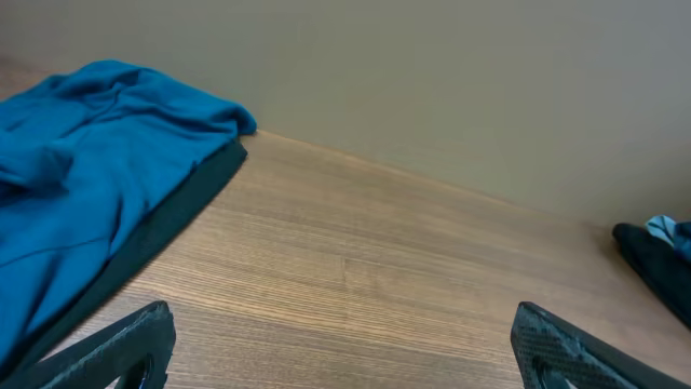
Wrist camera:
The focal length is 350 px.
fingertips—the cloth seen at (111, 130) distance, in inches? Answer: 16.5 inches
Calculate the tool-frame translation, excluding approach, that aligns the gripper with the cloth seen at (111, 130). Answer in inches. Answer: left: 10.6 inches, down: 1.4 inches
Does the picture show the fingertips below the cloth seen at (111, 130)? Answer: yes
